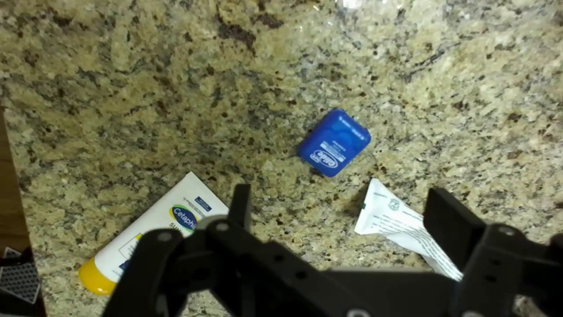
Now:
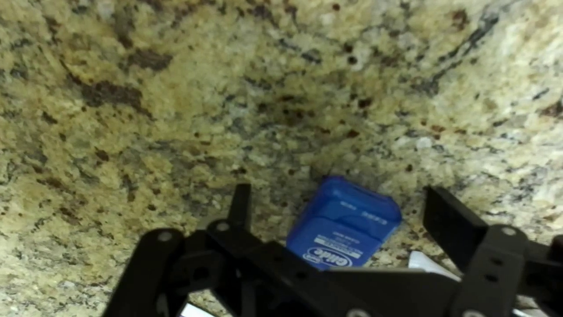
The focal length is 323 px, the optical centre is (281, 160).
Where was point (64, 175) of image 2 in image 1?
[176, 78]
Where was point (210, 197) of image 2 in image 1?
[266, 115]
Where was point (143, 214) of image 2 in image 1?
[216, 118]
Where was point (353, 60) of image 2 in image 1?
[376, 53]
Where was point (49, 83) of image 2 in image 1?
[201, 16]
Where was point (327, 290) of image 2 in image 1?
on the gripper
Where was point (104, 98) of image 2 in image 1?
[231, 35]
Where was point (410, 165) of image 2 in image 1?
[386, 121]
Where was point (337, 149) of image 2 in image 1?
[351, 102]
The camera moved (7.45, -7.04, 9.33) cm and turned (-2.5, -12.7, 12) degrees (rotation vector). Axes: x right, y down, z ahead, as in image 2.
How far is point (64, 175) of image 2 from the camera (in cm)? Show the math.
Same point in image 1: (176, 78)
Lens distortion: small
Without the rotation = (176, 78) rotated by (2.5, 12.7, -12) degrees = (235, 83)
Disparity in x = 235 - 64 = 171 px
Pixels from centre = 235 - 281 = -46 px
Depth = (focal length * move right - pixels from centre * move ahead) / disparity = (323 * 7.45 - (-46) * 9.33) / 171 = (2406.35 - (-429.18)) / 171 = 2835.53 / 171 = 16.6 cm
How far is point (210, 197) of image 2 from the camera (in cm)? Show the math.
Same point in image 1: (266, 115)
Lens distortion: small
Without the rotation = (266, 115) rotated by (2.5, 12.7, -12) degrees = (327, 97)
Disparity in x = 327 - 210 = 117 px
Pixels from centre = 327 - 281 = 46 px
Depth = (focal length * move right - pixels from centre * move ahead) / disparity = (323 * 7.45 - 46 * 9.33) / 117 = (2406.35 - 429.18) / 117 = 1977.17 / 117 = 16.9 cm
